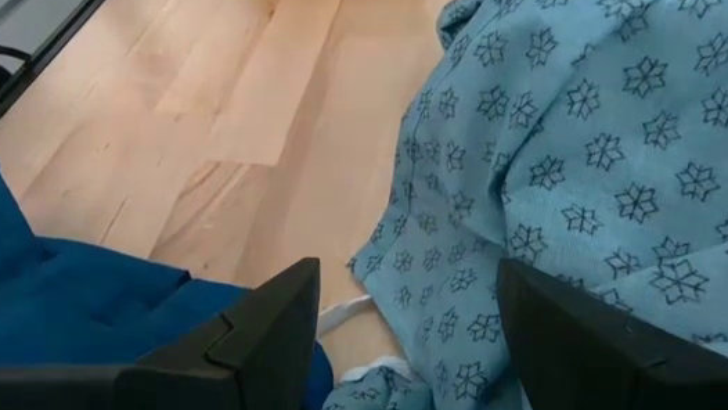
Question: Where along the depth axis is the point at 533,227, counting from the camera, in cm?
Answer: Somewhere near 10.4 centimetres.

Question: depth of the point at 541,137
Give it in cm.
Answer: The depth is 10.5 centimetres.

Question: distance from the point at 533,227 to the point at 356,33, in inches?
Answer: Roughly 9.0 inches in a straight line.

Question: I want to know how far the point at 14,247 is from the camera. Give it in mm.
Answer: 187 millimetres or so.

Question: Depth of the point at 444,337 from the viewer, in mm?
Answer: Its depth is about 128 millimetres.

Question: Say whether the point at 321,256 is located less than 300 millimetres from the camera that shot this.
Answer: yes

